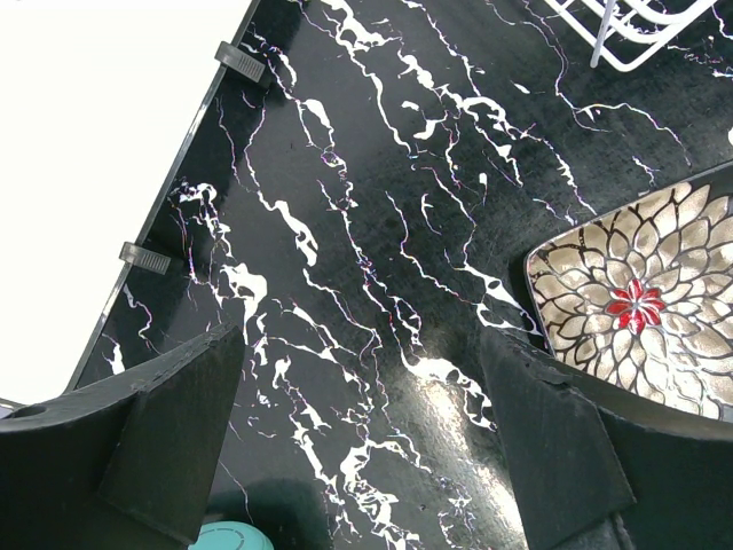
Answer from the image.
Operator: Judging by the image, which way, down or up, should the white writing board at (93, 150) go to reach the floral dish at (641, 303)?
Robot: Down.
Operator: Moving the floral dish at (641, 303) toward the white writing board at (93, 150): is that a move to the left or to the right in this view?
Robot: Left.
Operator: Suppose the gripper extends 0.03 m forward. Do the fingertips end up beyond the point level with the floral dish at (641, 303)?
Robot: No.
